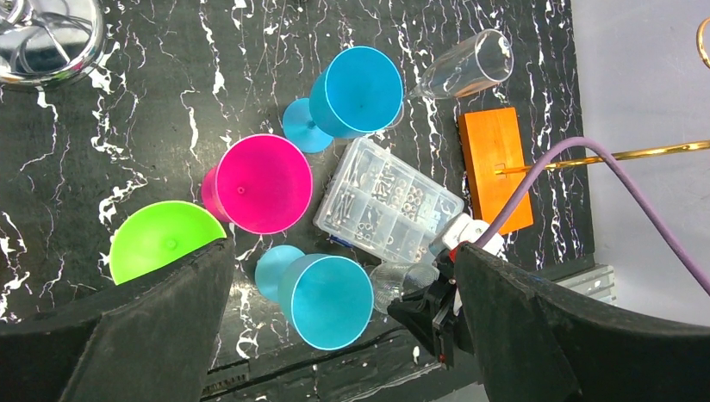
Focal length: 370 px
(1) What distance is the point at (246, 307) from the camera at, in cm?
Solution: 46.2
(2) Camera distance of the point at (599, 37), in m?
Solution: 0.754
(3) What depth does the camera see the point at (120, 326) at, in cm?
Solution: 7.4
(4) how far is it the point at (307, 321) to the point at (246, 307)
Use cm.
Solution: 13.7
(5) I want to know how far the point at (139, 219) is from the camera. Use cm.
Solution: 26.8
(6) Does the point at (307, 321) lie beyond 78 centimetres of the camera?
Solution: No.
